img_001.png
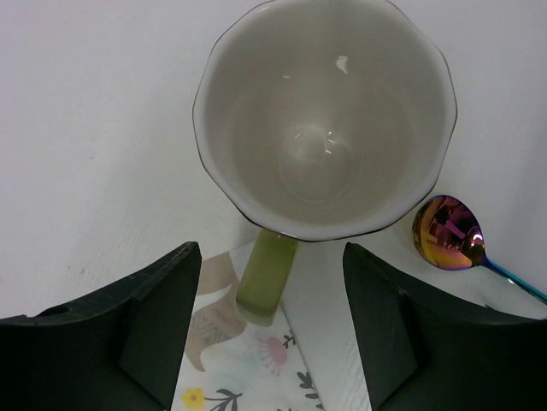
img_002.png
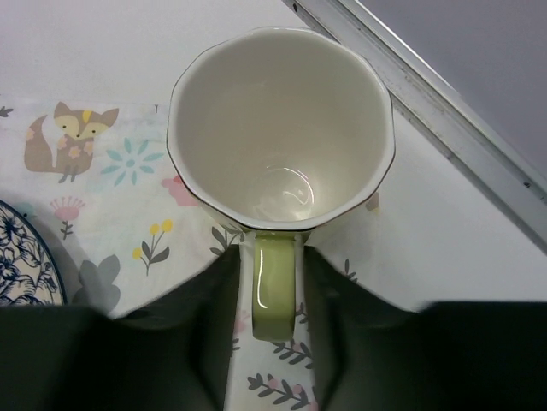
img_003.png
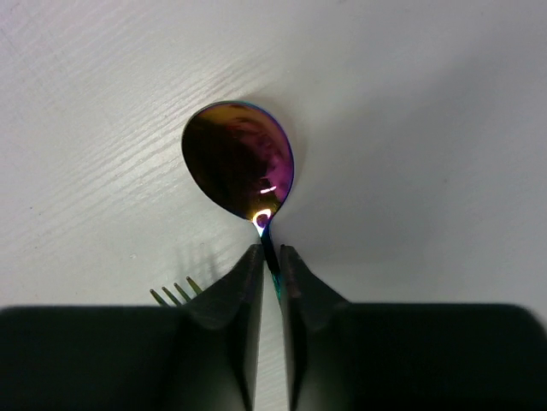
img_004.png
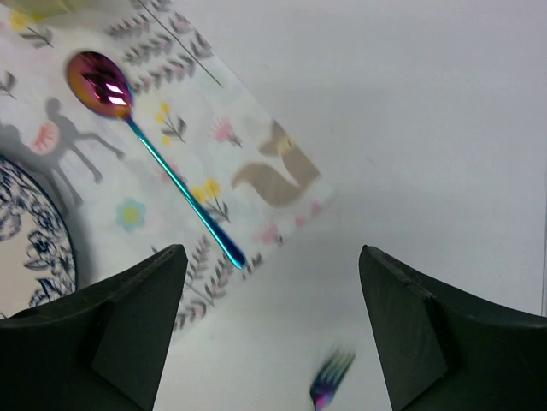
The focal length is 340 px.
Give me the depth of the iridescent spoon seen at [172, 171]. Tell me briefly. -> Approximately 27.5 centimetres.
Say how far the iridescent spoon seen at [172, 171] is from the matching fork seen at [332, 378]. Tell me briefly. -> About 22.8 centimetres.
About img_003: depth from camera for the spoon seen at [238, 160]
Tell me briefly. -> Depth: 12.6 centimetres.
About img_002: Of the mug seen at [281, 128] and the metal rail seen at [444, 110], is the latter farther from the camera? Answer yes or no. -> yes
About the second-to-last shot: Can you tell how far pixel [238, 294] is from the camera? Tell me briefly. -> 8.8 centimetres, roughly.
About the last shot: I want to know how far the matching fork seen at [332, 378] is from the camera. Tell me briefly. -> It's roughly 29.8 centimetres from the lens.
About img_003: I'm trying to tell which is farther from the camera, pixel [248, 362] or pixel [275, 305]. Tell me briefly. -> Pixel [275, 305] is further away.
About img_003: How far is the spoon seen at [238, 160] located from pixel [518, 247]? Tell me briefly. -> Roughly 12.3 centimetres.
